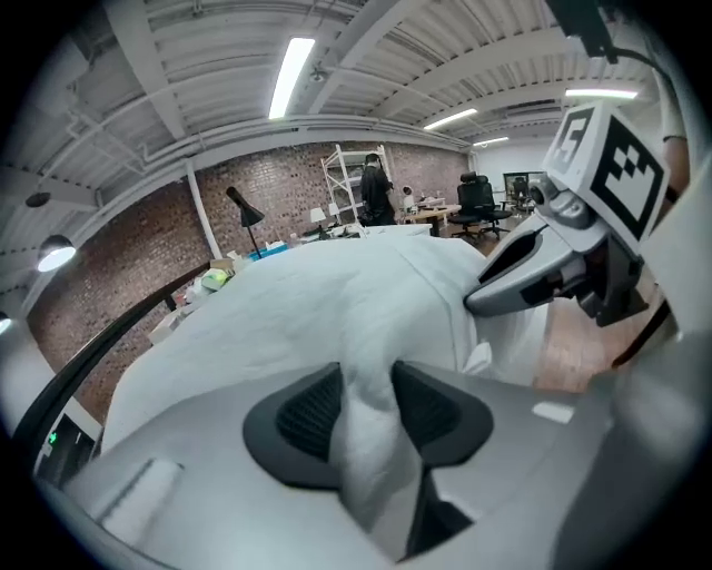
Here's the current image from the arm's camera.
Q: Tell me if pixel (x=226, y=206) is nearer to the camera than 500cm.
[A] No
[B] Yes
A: B
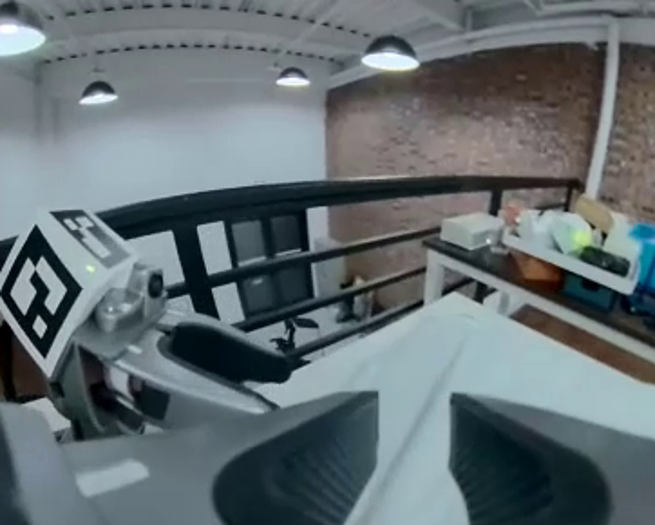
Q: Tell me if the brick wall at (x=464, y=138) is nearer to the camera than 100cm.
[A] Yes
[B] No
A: B
